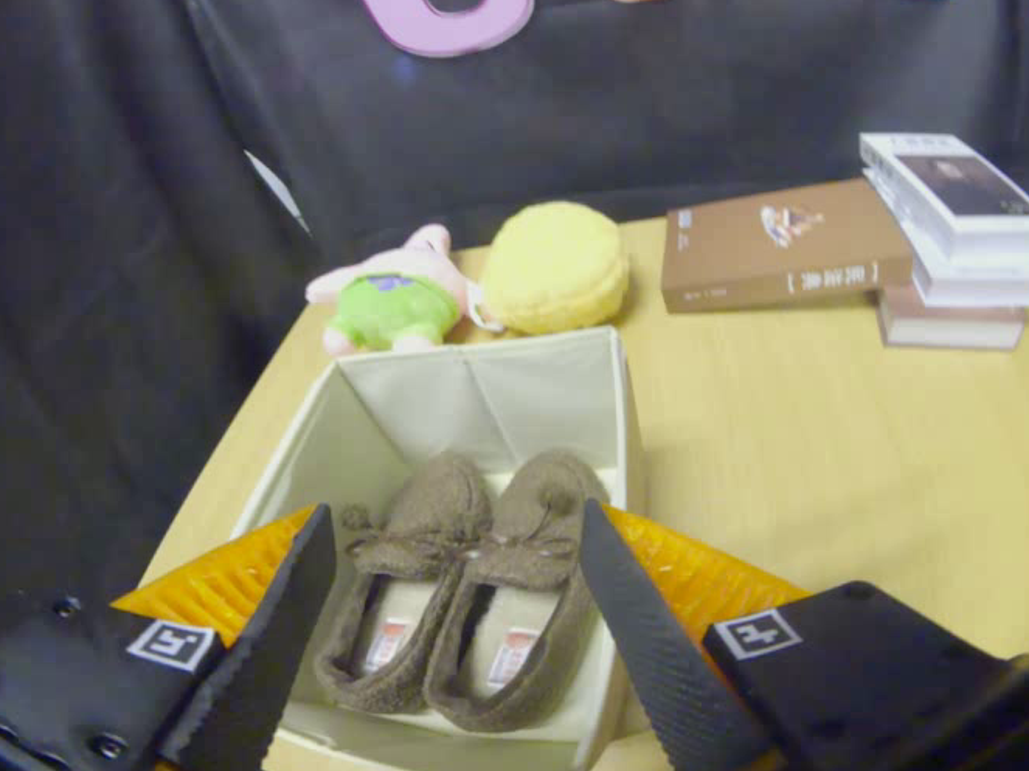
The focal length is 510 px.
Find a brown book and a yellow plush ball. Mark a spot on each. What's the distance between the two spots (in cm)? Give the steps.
Brown book: at (795, 245), depth ≈ 44.5 cm
Yellow plush ball: at (553, 281), depth ≈ 48.9 cm
Difference in the image plane ≈ 26.1 cm
Depth difference = 48.9 − 44.5 = 4.4 cm
Distance = √(difference in the image plane² + depth difference²) = √(26.1² + 4.4²) = 26.5 cm
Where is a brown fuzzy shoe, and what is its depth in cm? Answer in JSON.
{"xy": [519, 618], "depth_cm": 26.0}
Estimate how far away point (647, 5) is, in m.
0.57
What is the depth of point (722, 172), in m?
0.73
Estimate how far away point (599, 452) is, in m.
0.34
